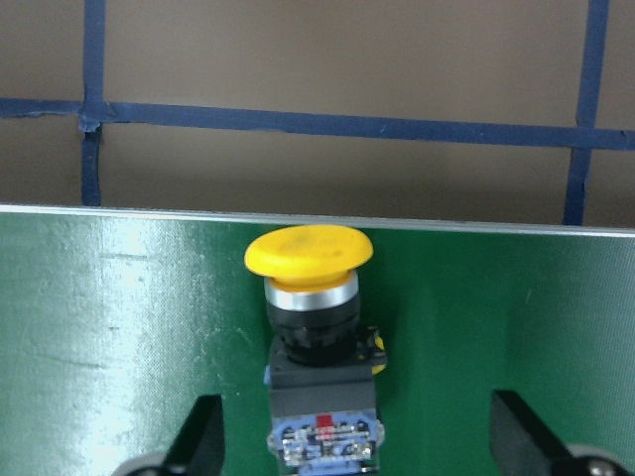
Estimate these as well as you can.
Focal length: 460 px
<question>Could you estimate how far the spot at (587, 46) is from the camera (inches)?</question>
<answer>8.9 inches</answer>
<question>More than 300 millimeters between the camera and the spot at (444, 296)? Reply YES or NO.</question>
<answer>NO</answer>
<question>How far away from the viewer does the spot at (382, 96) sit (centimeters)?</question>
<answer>22.8 centimeters</answer>
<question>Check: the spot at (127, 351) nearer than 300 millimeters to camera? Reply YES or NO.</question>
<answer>YES</answer>
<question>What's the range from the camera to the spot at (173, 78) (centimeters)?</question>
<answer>22.6 centimeters</answer>
